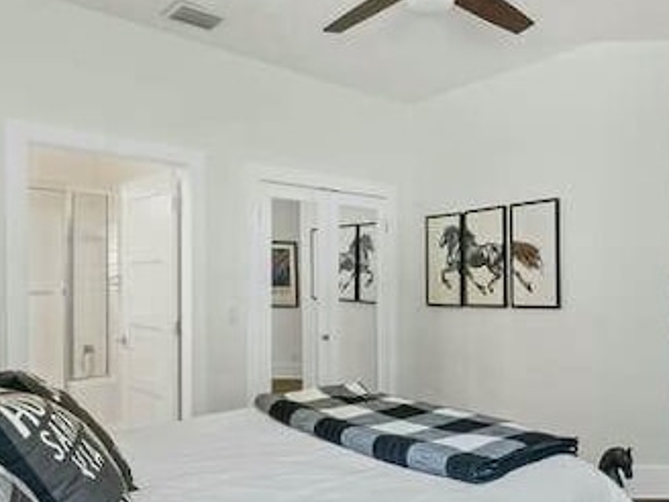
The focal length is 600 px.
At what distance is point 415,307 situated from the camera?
473 centimetres

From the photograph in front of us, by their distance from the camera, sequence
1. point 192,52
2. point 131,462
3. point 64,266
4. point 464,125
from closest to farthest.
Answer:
point 131,462, point 192,52, point 464,125, point 64,266

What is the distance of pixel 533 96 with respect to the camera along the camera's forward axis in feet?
13.0

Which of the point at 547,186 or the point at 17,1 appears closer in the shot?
the point at 17,1

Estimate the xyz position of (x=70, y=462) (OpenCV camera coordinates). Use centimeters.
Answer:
(-52, 43, 123)

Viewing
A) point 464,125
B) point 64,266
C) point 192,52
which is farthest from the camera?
point 64,266

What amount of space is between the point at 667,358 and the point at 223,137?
3012mm

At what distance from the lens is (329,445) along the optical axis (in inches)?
78.6

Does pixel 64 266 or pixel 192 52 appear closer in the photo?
pixel 192 52

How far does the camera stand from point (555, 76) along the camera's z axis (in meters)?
3.85

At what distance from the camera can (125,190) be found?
4.44 metres

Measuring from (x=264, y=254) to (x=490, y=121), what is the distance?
183 centimetres

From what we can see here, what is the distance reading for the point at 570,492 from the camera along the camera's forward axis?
1.48m

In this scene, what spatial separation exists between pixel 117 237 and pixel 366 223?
2238 mm

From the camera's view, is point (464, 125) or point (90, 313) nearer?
point (464, 125)

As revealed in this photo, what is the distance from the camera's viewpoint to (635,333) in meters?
3.46

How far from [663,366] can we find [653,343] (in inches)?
5.7

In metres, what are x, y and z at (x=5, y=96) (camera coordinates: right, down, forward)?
(-1.54, -0.71, 3.11)

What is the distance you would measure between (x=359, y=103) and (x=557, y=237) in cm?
176

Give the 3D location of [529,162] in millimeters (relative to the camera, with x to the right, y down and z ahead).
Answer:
(1325, -592, 4008)

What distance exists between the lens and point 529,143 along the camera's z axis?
13.2 ft

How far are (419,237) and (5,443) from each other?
3.81 meters

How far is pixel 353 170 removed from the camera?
14.7 ft
